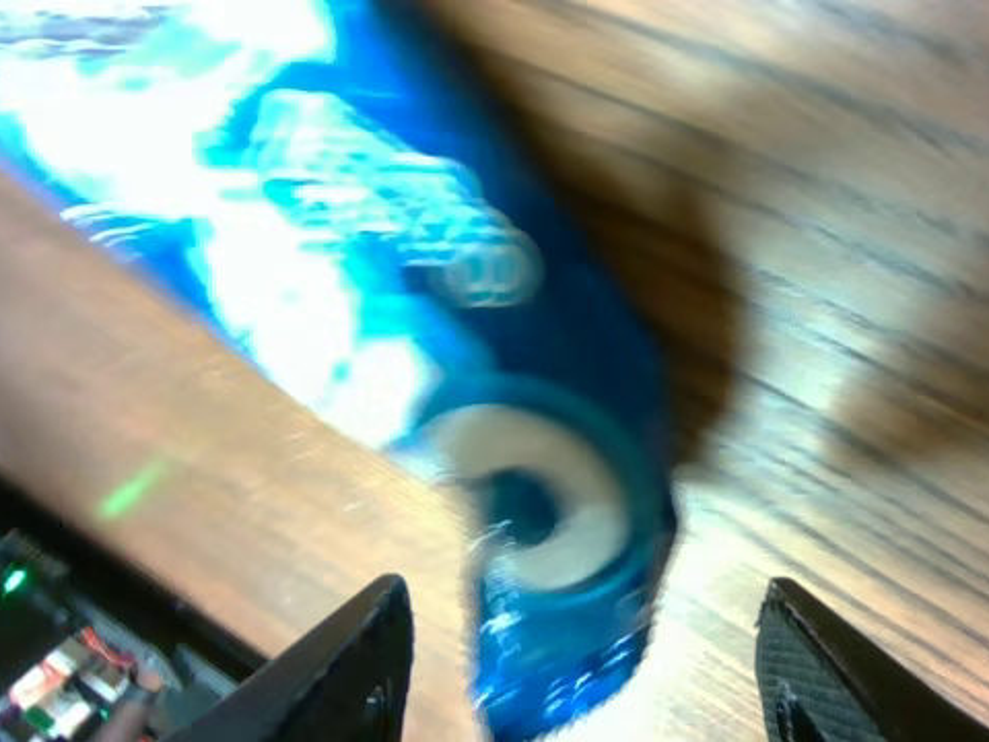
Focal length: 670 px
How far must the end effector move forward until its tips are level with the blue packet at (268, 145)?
12 mm
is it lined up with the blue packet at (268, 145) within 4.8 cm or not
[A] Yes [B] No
[B]
